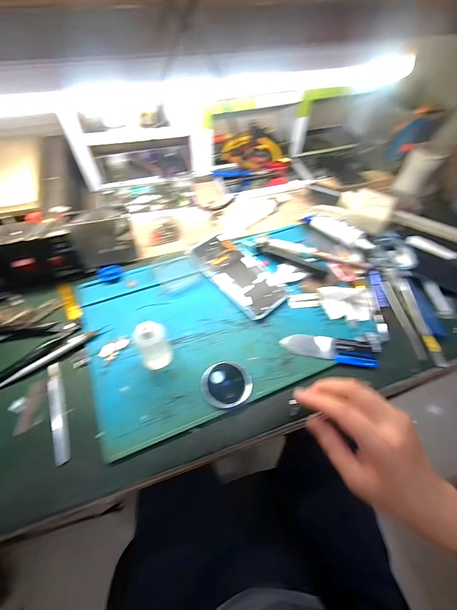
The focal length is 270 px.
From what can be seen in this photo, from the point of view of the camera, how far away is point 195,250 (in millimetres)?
438

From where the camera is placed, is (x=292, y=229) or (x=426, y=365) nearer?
(x=426, y=365)

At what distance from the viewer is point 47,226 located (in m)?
0.350

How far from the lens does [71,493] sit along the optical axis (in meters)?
0.270

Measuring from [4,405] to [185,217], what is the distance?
37.3 centimetres

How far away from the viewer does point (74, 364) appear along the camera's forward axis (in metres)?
0.342

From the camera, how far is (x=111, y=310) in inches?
15.00

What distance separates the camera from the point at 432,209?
22.67 inches

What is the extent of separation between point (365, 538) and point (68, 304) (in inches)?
24.61

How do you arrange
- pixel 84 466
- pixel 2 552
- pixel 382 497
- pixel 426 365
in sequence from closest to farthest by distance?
pixel 382 497 → pixel 84 466 → pixel 426 365 → pixel 2 552

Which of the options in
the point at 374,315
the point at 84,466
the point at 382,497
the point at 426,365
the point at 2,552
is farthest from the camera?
the point at 2,552

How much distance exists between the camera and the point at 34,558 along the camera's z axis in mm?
472

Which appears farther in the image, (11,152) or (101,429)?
(11,152)

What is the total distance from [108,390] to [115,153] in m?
0.515

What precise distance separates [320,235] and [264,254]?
117mm

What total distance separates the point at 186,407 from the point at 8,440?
0.190 m

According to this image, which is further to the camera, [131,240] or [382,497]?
[131,240]

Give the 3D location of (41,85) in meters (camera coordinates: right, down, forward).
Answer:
(-0.250, -0.293, 0.365)

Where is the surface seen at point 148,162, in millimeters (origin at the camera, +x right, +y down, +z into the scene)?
(-169, -301, 575)

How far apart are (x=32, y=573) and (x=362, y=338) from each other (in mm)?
664

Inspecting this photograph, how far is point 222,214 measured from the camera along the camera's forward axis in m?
0.513

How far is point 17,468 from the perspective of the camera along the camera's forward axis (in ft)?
0.917

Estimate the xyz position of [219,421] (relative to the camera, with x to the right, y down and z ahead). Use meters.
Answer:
(-0.010, 0.134, 0.314)
